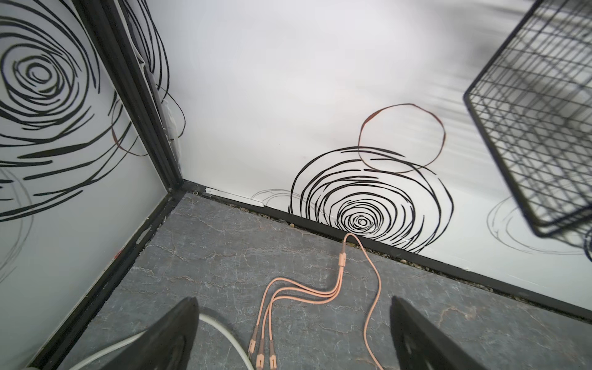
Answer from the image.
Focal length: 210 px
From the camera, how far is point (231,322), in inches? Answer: 12.6 in
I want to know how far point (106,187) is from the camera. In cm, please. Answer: 34.1 cm
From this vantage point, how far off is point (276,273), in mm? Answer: 376 mm
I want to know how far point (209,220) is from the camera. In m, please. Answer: 0.417 m
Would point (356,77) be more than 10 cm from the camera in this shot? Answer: yes
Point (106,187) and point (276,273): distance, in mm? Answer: 316 mm
